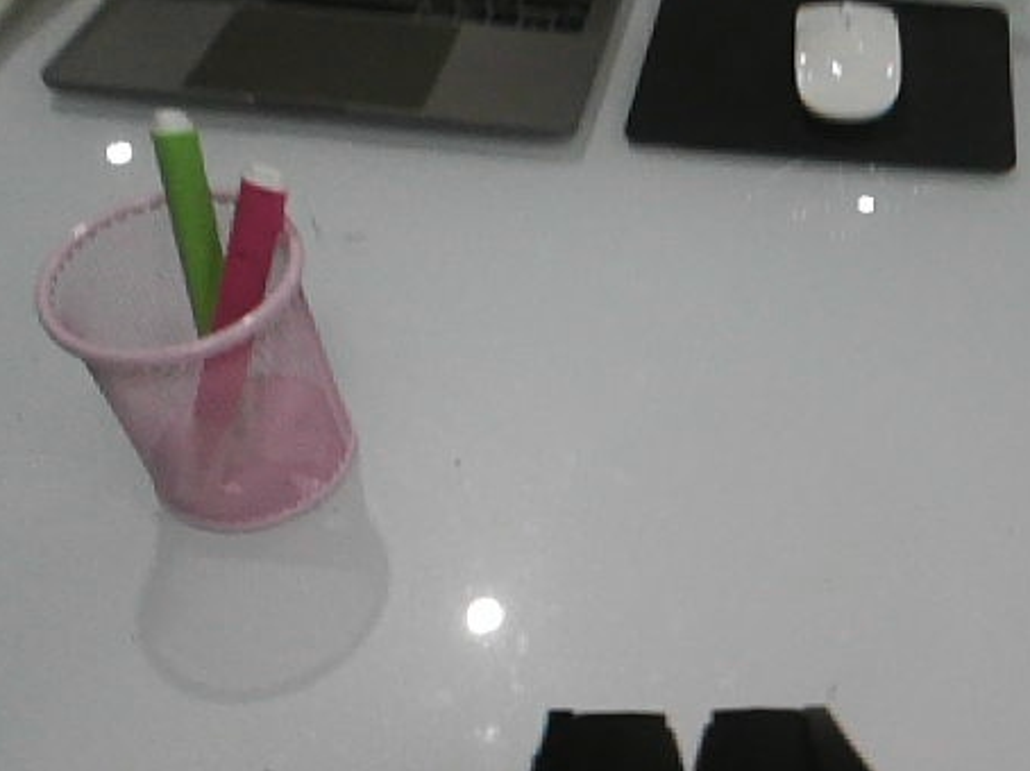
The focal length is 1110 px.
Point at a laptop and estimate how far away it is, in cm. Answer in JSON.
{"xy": [488, 55], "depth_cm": 64.5}
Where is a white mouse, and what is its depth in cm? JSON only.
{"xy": [847, 39], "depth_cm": 62.6}
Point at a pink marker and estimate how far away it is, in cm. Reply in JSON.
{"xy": [257, 225], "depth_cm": 40.1}
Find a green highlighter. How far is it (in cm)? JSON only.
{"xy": [175, 141], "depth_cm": 39.9}
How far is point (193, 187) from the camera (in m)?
0.407
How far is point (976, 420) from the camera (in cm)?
48.5
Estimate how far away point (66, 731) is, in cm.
39.6
